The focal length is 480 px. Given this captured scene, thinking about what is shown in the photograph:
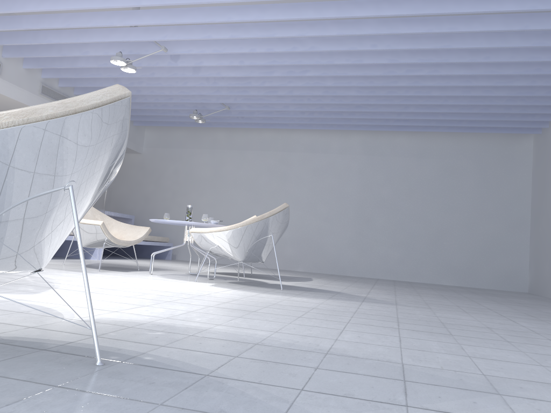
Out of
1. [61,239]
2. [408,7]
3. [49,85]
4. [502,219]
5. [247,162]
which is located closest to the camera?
[61,239]

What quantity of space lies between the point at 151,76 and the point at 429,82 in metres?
3.52

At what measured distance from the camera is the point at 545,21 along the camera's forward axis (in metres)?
4.18

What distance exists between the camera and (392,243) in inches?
319

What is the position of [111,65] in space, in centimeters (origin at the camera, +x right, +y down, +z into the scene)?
(-206, -178, 600)

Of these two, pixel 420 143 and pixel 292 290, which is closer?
pixel 292 290

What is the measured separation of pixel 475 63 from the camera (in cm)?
529

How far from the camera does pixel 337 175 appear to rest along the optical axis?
846 centimetres

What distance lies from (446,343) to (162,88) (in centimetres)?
595

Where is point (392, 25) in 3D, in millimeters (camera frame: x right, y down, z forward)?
(1102, -1711, 4495)

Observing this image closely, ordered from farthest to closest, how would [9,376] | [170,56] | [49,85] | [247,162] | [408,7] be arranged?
[247,162] > [49,85] > [170,56] > [408,7] > [9,376]

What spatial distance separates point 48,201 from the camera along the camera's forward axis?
50.4 inches

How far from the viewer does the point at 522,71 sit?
5.17m

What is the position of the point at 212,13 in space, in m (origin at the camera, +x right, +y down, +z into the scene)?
(-0.60, -1.84, 4.56)

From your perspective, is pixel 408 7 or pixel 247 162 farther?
pixel 247 162

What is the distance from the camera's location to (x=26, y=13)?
6096mm

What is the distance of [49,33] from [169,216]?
8.43 feet

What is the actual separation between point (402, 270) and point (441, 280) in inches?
25.3

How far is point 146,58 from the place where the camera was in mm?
5888

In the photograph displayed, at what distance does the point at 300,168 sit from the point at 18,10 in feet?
16.7

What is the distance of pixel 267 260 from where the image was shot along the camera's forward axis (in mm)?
8592

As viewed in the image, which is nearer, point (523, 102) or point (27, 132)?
point (27, 132)

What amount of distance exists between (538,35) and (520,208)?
12.7 ft
